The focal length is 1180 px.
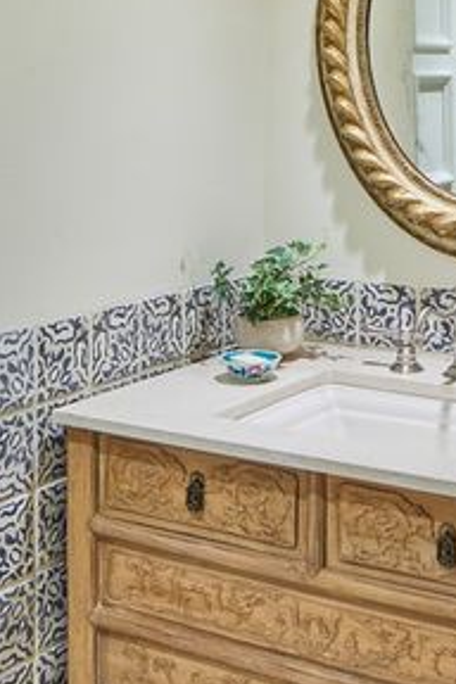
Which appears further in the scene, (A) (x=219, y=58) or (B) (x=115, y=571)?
(A) (x=219, y=58)

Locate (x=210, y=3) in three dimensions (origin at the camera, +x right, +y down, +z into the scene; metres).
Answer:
(-0.03, -0.61, 2.19)

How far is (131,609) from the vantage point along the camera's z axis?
181 cm

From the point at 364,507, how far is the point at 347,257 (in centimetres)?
81

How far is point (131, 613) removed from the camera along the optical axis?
1.80 m

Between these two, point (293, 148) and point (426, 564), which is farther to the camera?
point (293, 148)

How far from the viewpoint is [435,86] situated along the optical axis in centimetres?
215

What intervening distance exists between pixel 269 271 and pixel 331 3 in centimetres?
52

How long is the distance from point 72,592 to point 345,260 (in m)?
0.83

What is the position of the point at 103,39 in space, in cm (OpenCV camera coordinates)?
(-20, -48, 194)

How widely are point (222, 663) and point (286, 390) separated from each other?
0.50m

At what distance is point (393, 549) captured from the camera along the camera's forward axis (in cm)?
154

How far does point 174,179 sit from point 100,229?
226mm

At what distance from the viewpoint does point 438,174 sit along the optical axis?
84.9 inches

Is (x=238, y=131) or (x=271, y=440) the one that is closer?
(x=271, y=440)

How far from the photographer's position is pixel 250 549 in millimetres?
1677

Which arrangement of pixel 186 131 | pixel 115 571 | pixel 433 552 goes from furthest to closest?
pixel 186 131 > pixel 115 571 > pixel 433 552

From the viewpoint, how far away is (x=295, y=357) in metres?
2.22

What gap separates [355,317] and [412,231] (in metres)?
0.21

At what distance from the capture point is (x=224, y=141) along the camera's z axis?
7.40 feet

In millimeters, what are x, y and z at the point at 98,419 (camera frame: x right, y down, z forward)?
(-192, 117, 1785)

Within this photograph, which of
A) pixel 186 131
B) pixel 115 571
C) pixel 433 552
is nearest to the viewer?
pixel 433 552

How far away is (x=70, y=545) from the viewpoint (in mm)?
1870
